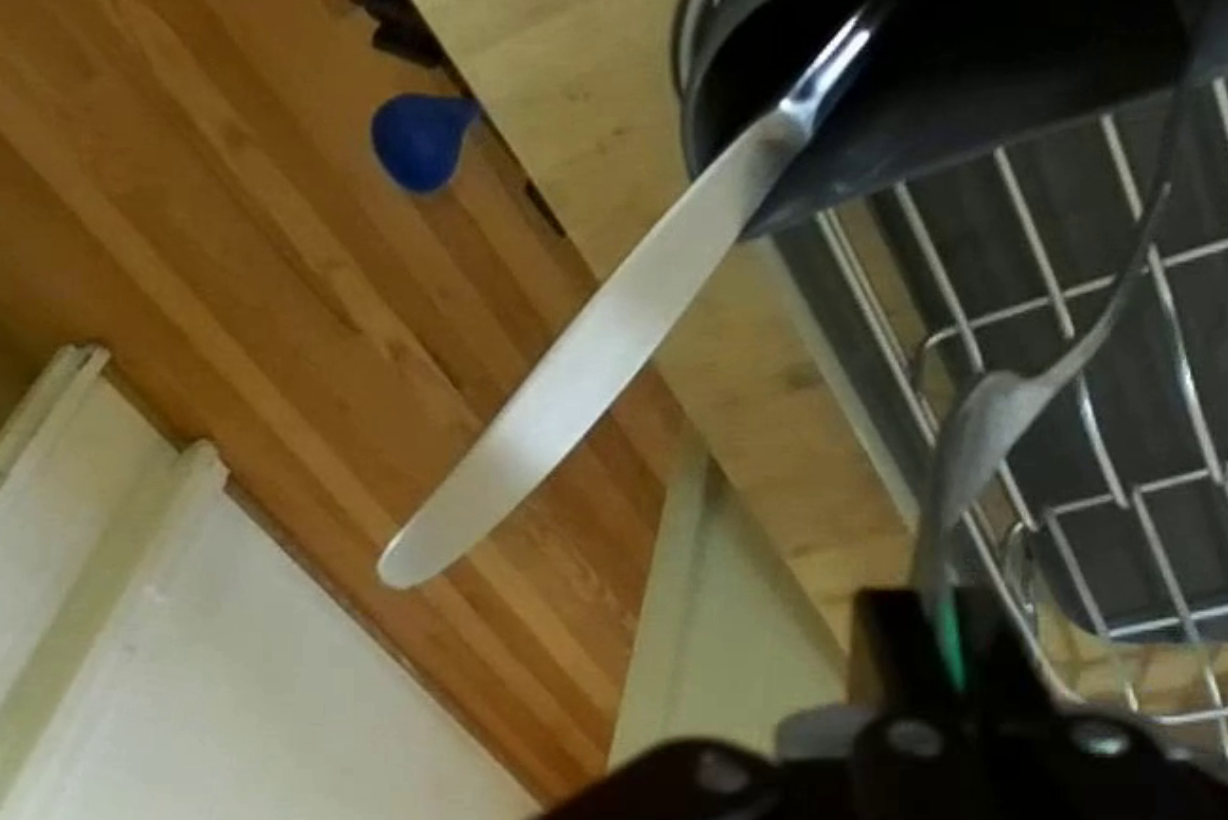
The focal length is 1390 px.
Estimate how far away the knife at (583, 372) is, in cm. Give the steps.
Physical size ≈ 16.6 cm
Opposite edges: (403, 587), (883, 16)
Size in pixels = √((883 − 403)² + (587 − 16)²) = 746 px
Distance from the camera = focal length × physical size ÷ size in pixels = 1390 × 16.6 ÷ 746 = 30.9 cm
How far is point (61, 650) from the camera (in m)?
1.619
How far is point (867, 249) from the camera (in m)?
0.436
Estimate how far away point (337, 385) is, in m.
1.790
